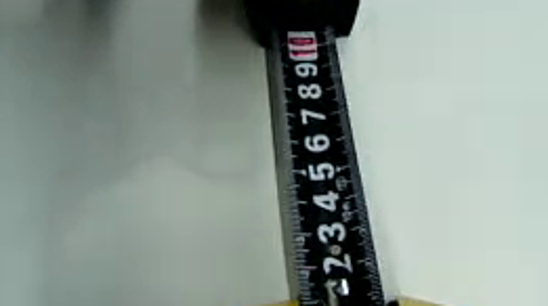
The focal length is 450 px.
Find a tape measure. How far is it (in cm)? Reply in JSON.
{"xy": [324, 208], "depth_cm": 12.9}
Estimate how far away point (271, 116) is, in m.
0.158
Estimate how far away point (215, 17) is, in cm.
18.4
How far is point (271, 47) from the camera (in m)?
0.167
